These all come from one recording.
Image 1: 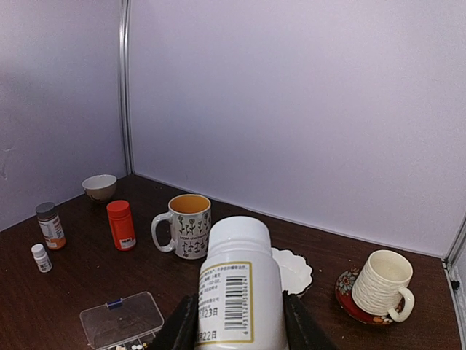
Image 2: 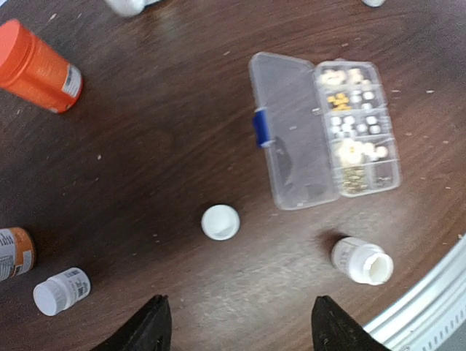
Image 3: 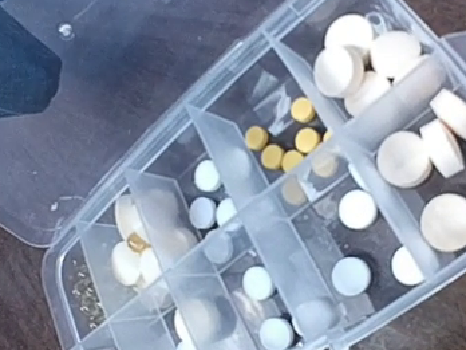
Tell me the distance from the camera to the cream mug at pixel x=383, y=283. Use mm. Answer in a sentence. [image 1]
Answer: Along the camera's viewing axis, the cream mug at pixel x=383, y=283 is 326 mm out.
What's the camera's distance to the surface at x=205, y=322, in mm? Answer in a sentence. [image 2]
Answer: The depth at the surface at x=205, y=322 is 206 mm.
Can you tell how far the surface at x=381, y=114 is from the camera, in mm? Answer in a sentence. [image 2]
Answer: The photo places the surface at x=381, y=114 at a depth of 218 mm.
